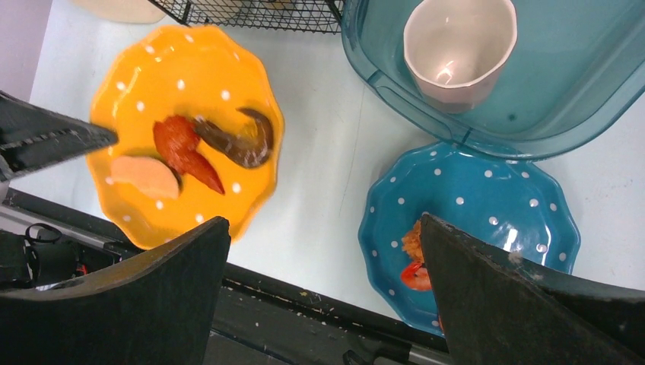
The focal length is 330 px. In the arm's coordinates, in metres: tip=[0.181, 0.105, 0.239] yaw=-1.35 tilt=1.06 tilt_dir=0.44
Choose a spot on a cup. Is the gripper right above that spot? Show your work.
Cup: pixel (459, 46)
Going straight down, the gripper lands at: (400, 224)
Gap right in the image ≈ 0.068 m
Gap up in the image ≈ 0.173 m
Image right, in the arm's axes = (cos(yaw), sin(yaw)) = (cos(-1.35), sin(-1.35)) = (0.219, -0.976)
Image up, in the arm's axes = (-sin(yaw), cos(yaw)) = (0.976, 0.219)
Move = gap right * image right + gap up * image up = 0.068 * (0.219, -0.976) + 0.173 * (0.976, 0.219) = (0.184, -0.028) m
New position = tip + move = (0.181, 0.105) + (0.184, -0.028) = (0.365, 0.077) m
Length of the move = sqrt(0.184^2 + (-0.028)^2) = 0.186 m
Lined up (within 0.02 m)? 0.186 >= 0.02, so no
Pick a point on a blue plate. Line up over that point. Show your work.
Blue plate: pixel (487, 205)
Going straight down, the gripper lands at: (400, 224)
Gap right in the image ≈ 0.086 m
Gap up in the image ≈ 0.018 m
Image right, in the arm's axes = (cos(yaw), sin(yaw)) = (cos(-1.35), sin(-1.35)) = (0.219, -0.976)
Image up, in the arm's axes = (-sin(yaw), cos(yaw)) = (0.976, 0.219)
Move = gap right * image right + gap up * image up = 0.086 * (0.219, -0.976) + 0.018 * (0.976, 0.219) = (0.036, -0.080) m
New position = tip + move = (0.181, 0.105) + (0.036, -0.080) = (0.217, 0.025) m
Length of the move = sqrt(0.036^2 + (-0.080)^2) = 0.088 m
Lined up before the move (within 0.02 m)? 0.088 >= 0.02, so no
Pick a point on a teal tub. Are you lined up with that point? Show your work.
Teal tub: pixel (578, 84)
Going straight down, the gripper lands at: (400, 224)
Gap right in the image ≈ 0.173 m
Gap up in the image ≈ 0.132 m
Image right, in the arm's axes = (cos(yaw), sin(yaw)) = (cos(-1.35), sin(-1.35)) = (0.219, -0.976)
Image up, in the arm's axes = (-sin(yaw), cos(yaw)) = (0.976, 0.219)
Move = gap right * image right + gap up * image up = 0.173 * (0.219, -0.976) + 0.132 * (0.976, 0.219) = (0.167, -0.140) m
New position = tip + move = (0.181, 0.105) + (0.167, -0.140) = (0.348, -0.035) m
Length of the move = sqrt(0.167^2 + (-0.140)^2) = 0.218 m
Lined up (within 0.02 m)? 0.218 >= 0.02, so no
